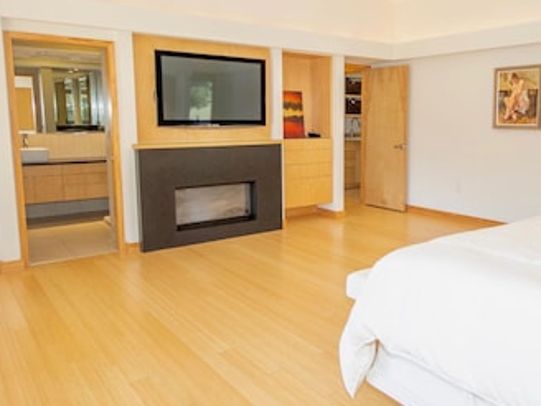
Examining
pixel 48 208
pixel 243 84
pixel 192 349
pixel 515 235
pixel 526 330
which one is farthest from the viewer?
pixel 48 208

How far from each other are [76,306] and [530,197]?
4442 mm

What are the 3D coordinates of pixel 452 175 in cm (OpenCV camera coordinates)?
(234, -35, 564)

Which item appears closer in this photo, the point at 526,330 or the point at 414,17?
the point at 526,330

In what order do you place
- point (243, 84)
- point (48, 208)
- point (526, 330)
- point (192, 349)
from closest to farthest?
point (526, 330)
point (192, 349)
point (243, 84)
point (48, 208)

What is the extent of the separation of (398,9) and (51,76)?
16.2 ft

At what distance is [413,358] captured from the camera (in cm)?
179

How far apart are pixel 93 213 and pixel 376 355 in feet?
17.6

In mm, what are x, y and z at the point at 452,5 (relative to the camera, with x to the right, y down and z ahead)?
(2264, -2446, 5343)

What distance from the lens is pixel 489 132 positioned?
5153 mm

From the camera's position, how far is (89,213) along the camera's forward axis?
664 cm

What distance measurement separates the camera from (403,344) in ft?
5.88

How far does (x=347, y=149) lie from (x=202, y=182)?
369 centimetres

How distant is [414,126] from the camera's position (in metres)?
6.13

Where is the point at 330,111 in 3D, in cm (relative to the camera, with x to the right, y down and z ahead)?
(79, -117, 583)

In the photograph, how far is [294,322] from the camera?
2.98m

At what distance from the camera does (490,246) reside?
1.91 m

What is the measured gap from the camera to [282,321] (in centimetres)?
301

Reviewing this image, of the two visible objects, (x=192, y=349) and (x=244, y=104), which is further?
(x=244, y=104)

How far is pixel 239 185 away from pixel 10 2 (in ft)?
8.66

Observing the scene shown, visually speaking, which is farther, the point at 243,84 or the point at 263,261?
the point at 243,84

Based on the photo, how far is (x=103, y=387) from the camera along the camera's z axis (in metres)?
2.44

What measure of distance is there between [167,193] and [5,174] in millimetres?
1289
